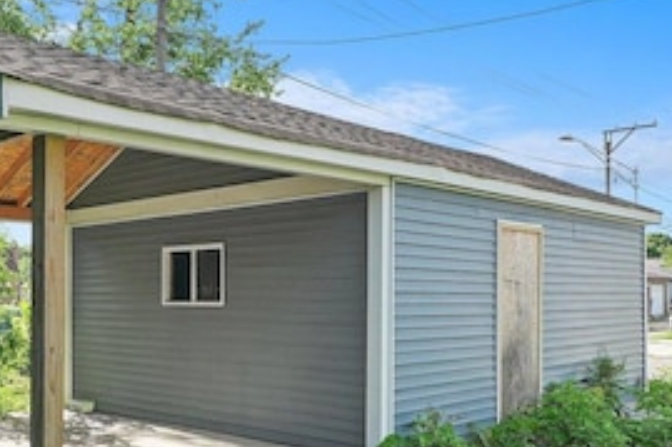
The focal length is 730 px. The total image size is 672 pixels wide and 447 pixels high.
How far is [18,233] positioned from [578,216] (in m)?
7.97

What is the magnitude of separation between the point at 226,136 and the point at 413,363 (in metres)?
2.77

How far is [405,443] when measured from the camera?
5800mm

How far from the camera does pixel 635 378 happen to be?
10.2 meters

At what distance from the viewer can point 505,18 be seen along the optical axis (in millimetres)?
20062

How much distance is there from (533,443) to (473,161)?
10.4 feet

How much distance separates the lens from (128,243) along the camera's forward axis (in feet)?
25.4

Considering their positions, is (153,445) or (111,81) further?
(153,445)

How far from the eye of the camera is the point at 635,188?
103 feet

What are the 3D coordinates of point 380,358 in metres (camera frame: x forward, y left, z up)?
(5.91, -0.34, -1.10)

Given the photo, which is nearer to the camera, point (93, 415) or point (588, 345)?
point (93, 415)

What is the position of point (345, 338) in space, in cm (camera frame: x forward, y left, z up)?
(615, -6, -98)

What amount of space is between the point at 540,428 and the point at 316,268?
249 cm

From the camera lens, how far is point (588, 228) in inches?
370

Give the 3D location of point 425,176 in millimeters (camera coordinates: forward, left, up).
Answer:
(6467, -716, 372)

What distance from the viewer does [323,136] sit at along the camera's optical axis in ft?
18.8

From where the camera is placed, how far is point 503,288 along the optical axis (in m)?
7.66

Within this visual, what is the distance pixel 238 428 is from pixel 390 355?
70.1 inches

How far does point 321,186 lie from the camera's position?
6224mm

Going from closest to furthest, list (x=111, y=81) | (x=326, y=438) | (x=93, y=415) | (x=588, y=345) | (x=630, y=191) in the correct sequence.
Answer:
(x=111, y=81), (x=326, y=438), (x=93, y=415), (x=588, y=345), (x=630, y=191)

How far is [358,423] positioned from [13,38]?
3977 millimetres

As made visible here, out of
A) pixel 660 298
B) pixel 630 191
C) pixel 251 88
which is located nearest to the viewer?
pixel 251 88

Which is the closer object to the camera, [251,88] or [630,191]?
[251,88]
